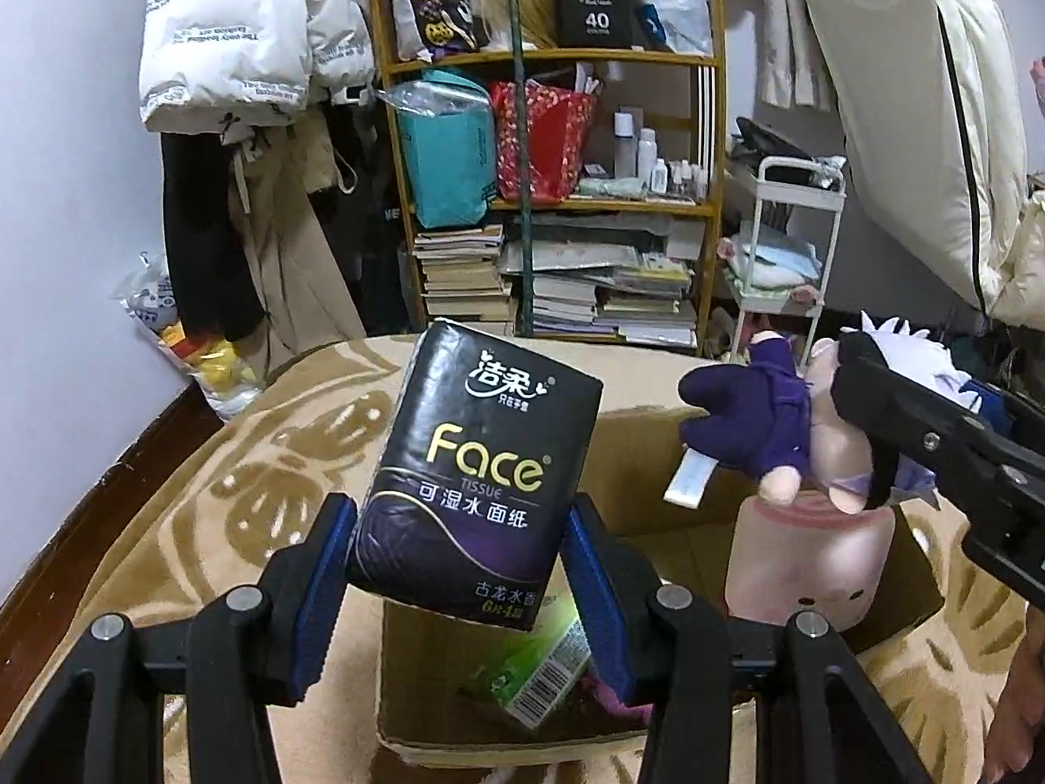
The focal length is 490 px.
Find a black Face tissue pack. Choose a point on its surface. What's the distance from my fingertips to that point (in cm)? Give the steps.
Where the fingertips would meet: at (457, 506), depth ≈ 13.1 cm
Black Face tissue pack: at (475, 482), depth ≈ 10.3 cm
Ahead = object depth - fingertip depth = 10.3 - 13.1 = -2.8 cm
Right of the fingertips ≈ 0.4 cm
Down from the fingertips ≈ -1.3 cm
Distance = sqrt(ahead^2 + right^2 + down^2) = sqrt((-2.8)^2 + 0.4^2 + (-1.3)^2) = 3.1 cm
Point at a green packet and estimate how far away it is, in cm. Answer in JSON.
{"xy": [537, 666], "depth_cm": 18.7}
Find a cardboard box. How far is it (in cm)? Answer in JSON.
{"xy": [650, 525], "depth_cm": 28.2}
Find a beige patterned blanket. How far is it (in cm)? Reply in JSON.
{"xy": [270, 478], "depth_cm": 38.0}
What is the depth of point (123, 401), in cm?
96.2
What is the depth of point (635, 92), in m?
0.99
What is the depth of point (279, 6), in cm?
55.9
